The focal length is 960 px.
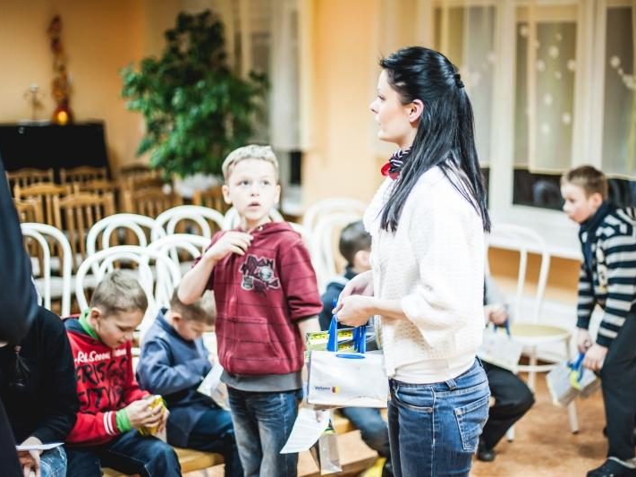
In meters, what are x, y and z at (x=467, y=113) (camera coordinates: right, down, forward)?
(0.28, -0.23, 1.78)

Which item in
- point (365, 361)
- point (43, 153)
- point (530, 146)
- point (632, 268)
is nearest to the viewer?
point (365, 361)

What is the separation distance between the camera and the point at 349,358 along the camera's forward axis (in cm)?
186

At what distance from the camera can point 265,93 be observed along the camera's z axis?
20.3 ft

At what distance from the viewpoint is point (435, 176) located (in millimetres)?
1717

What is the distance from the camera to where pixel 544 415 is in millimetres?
4038

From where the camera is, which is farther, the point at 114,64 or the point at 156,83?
the point at 114,64

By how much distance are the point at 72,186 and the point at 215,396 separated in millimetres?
4242

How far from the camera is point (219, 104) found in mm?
5813

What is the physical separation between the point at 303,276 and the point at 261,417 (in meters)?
0.37

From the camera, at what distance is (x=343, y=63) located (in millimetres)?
5401

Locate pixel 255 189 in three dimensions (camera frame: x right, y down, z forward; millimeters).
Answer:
(-156, -123, 2405)

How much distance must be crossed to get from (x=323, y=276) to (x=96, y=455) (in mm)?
1851

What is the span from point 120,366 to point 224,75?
370cm

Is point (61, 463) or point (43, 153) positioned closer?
point (61, 463)

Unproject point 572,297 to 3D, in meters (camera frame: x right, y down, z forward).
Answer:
(1.21, 0.28, 4.56)

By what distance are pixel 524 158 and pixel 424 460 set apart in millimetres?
3049

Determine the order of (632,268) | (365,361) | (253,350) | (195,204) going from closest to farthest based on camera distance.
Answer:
(365,361) → (253,350) → (632,268) → (195,204)

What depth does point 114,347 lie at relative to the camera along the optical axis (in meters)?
2.63

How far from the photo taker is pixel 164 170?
256 inches

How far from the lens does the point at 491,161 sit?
4.70 meters

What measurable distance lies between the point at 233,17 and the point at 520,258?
2.69 metres

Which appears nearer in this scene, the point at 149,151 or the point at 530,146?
the point at 530,146
